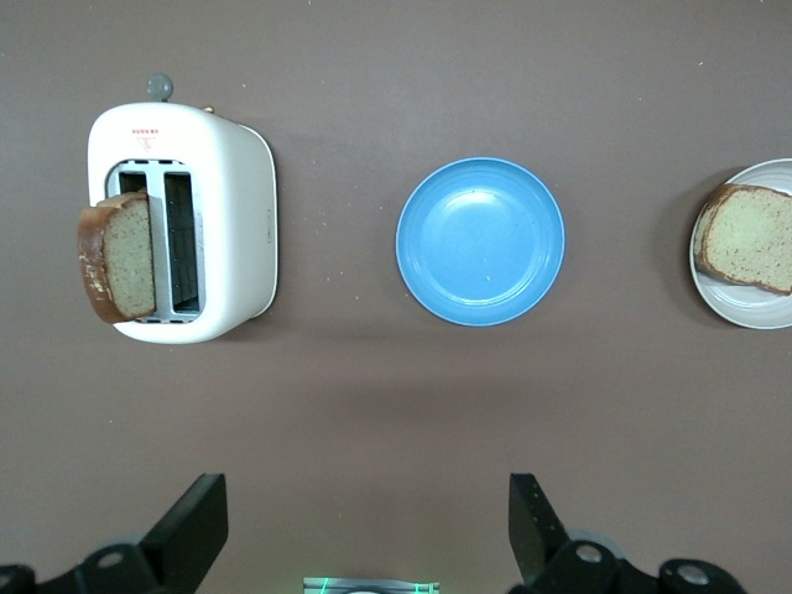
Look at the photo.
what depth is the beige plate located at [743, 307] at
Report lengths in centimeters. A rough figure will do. 58 centimeters or so.
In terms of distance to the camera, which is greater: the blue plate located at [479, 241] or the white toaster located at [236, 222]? The farther one is the blue plate.
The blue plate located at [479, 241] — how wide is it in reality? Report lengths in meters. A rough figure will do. The blue plate located at [479, 241]: about 0.20 meters.
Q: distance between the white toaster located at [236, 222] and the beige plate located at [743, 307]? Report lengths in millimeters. Straight line: 594 millimeters.
